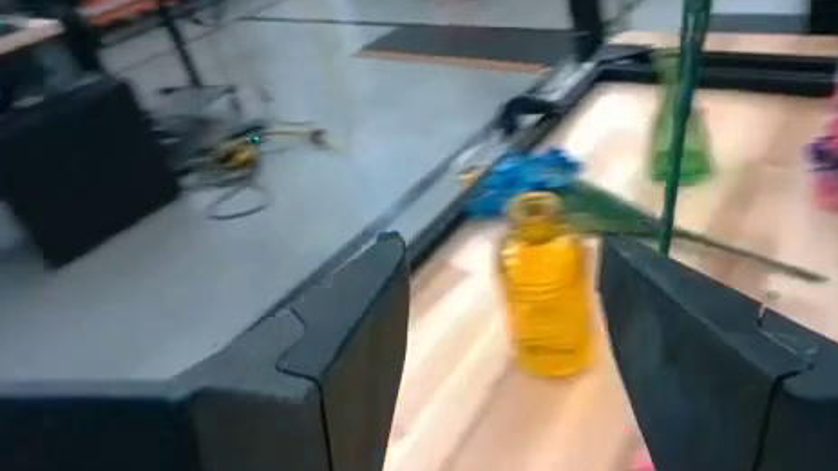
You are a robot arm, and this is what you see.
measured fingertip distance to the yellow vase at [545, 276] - 28.4 cm
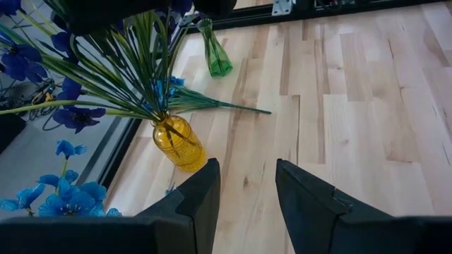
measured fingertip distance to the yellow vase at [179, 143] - 28.2 cm
